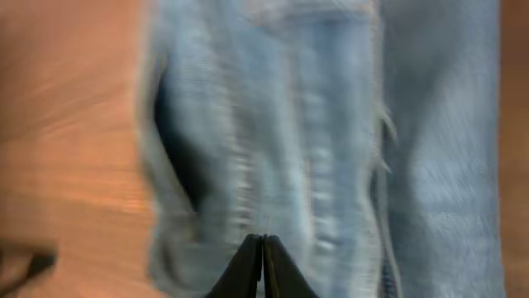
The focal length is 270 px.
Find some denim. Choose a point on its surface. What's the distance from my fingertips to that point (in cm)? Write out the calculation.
Where the fingertips would meet: at (261, 246), depth ~ 9.5 cm
Denim: at (314, 141), depth ~ 19.3 cm
Forward = object depth - fingertip depth = 19.3 - 9.5 = 9.8 cm
Right of the fingertips ~ 3.8 cm
Down from the fingertips ~ -4.0 cm
Straight-line distance = sqrt(forward**2 + right**2 + down**2) = sqrt(9.8**2 + 3.8**2 + (-4.0)**2) = 11.2 cm
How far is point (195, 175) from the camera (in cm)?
25.8
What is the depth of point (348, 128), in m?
0.18
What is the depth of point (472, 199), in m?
0.14
